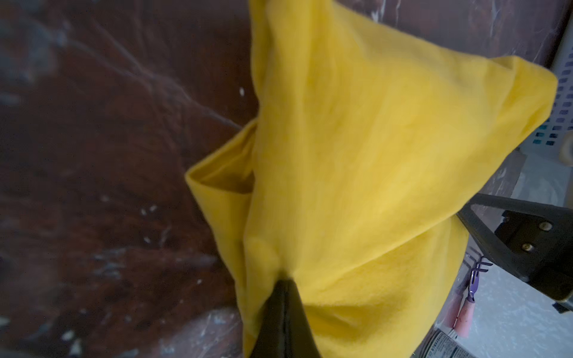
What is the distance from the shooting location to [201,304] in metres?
0.086

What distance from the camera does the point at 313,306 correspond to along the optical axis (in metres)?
0.109

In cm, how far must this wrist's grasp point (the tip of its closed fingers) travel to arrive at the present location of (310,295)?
2.0

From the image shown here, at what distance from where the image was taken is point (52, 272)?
0.056m

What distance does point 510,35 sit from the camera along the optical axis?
19.5cm

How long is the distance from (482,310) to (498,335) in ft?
0.186

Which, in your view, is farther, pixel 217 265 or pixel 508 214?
pixel 508 214

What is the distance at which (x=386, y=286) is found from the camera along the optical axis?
12.1cm

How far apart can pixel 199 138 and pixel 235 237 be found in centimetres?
3.7

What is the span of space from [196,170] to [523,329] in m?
0.814

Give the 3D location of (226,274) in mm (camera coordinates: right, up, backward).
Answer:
(-26, -40, -88)

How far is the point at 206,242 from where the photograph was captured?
0.260ft

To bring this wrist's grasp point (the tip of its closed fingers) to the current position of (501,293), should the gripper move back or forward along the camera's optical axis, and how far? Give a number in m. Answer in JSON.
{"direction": "forward", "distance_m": 0.416}

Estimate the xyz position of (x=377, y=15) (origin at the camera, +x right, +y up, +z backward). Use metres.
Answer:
(0.043, 0.070, -0.092)

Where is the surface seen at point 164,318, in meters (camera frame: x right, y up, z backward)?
(-0.047, -0.051, -0.078)

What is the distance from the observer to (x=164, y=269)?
0.240 feet

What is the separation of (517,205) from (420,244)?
118 mm

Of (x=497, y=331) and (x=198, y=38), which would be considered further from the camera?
(x=497, y=331)

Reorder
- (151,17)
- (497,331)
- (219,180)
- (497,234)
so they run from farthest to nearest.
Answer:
(497,331), (497,234), (219,180), (151,17)

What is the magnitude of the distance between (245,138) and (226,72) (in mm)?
21

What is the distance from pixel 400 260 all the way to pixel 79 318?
0.148m

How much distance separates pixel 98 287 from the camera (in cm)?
6.3

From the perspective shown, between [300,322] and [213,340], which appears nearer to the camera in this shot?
[300,322]

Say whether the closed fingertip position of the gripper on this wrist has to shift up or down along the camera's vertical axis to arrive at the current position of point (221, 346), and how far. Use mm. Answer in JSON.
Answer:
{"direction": "down", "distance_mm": 26}

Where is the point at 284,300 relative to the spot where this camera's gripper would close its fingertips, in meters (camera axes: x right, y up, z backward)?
(0.000, 0.006, 0.015)

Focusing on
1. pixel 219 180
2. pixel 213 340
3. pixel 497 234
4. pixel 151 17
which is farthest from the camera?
pixel 497 234

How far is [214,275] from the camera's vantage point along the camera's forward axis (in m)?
0.085
